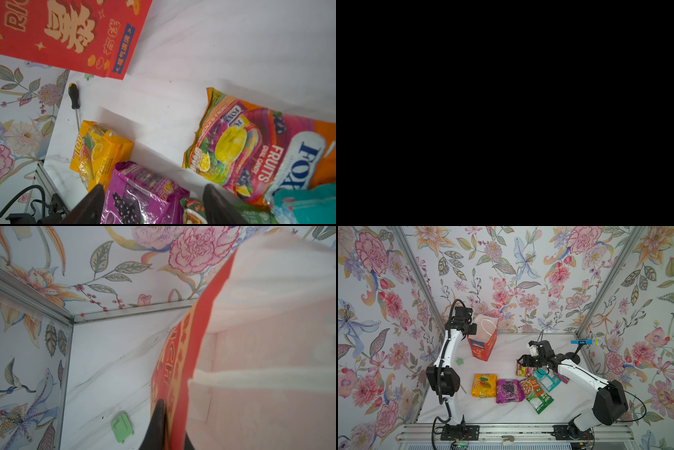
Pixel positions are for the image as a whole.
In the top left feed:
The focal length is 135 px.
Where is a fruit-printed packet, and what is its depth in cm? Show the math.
Pixel: (257, 151)
Edge pixels: (254, 205), (279, 111)
Size in pixels = √((279 − 254)² + (205 − 111)²) = 97 px
Physical size ≈ 11.8 cm
Depth = focal length × physical size ÷ size in pixels = 135 × 11.8 ÷ 97 = 16.4 cm
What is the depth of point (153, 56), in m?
0.331
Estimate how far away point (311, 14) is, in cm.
18.8
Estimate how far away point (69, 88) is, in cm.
48.7
